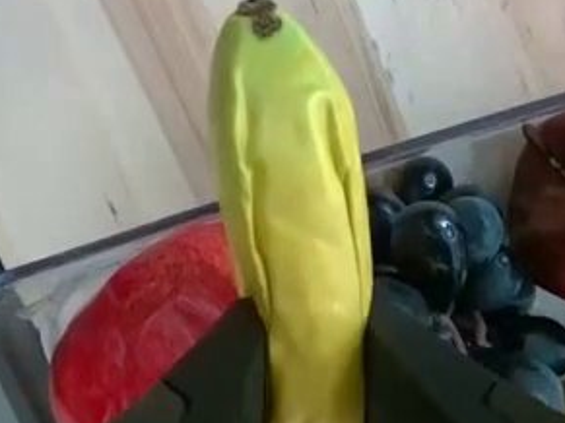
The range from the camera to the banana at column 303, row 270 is 9.1 cm.
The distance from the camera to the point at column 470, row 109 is 19.9 cm.
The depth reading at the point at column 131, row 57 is 19.7 cm.
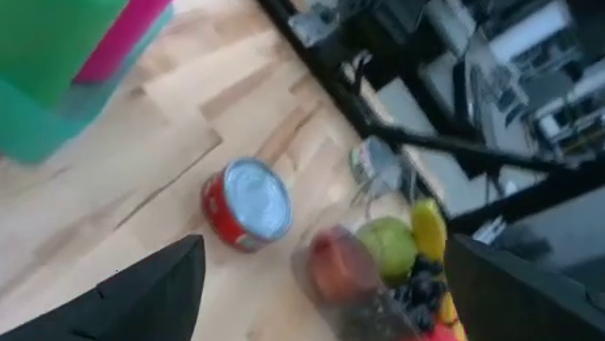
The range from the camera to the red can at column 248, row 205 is 37.7 cm.
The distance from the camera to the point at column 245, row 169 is 39.6 cm.
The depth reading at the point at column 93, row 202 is 30.4 cm.
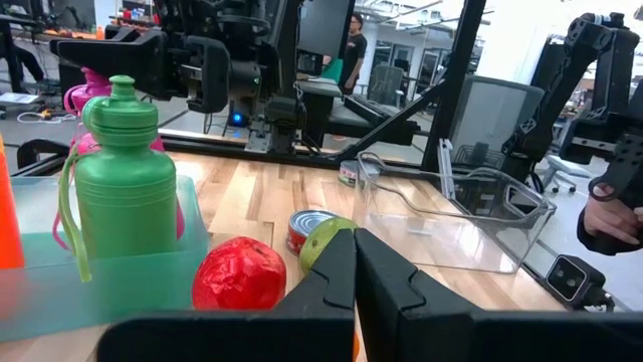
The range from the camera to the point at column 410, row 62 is 432.0 cm.
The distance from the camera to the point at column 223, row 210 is 49.9 cm.
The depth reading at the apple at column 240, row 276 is 25.7 cm.
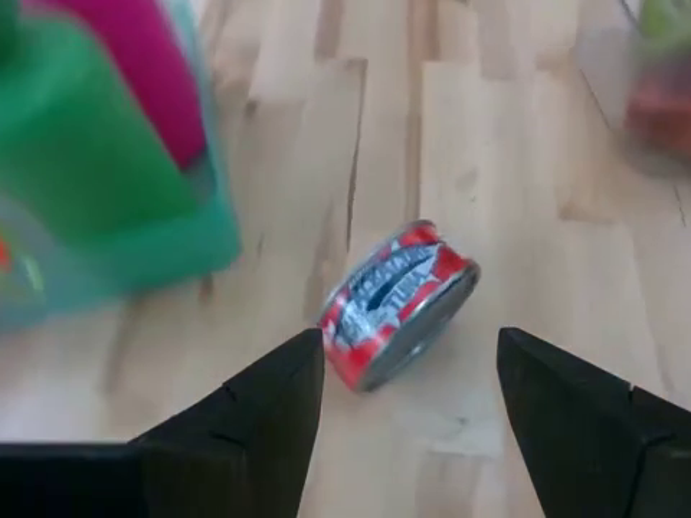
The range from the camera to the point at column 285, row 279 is 28.9 cm.
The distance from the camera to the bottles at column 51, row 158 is 18.9 cm.
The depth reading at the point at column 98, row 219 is 22.5 cm.
